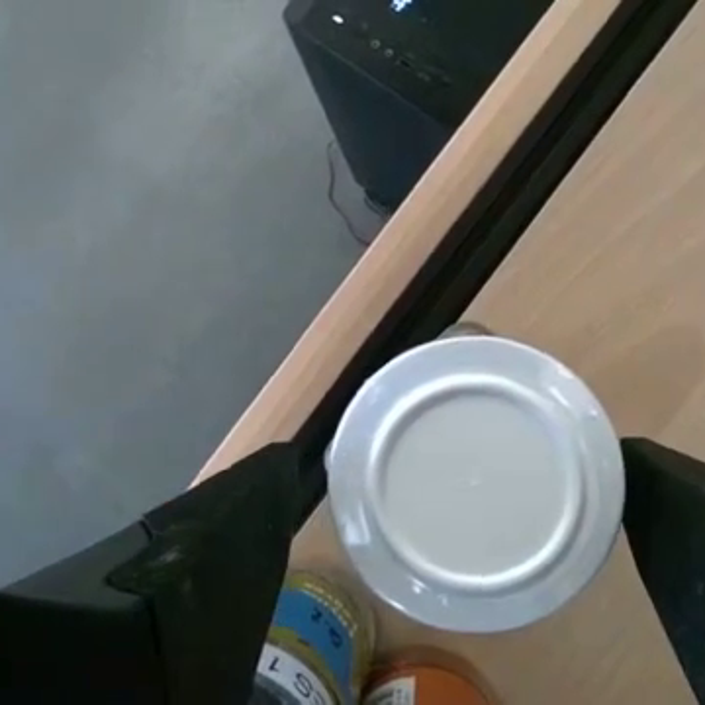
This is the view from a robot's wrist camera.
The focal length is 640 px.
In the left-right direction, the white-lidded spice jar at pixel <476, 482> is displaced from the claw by 0.002 metres to the right.
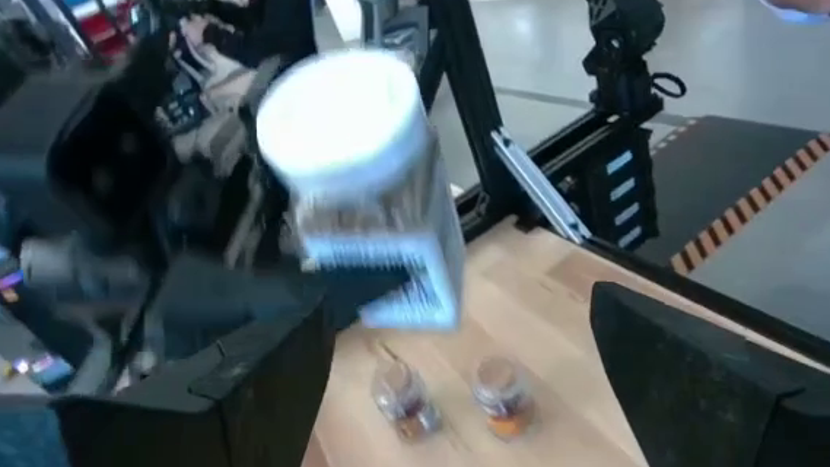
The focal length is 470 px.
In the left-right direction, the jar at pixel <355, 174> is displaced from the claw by 0.030 metres to the left.
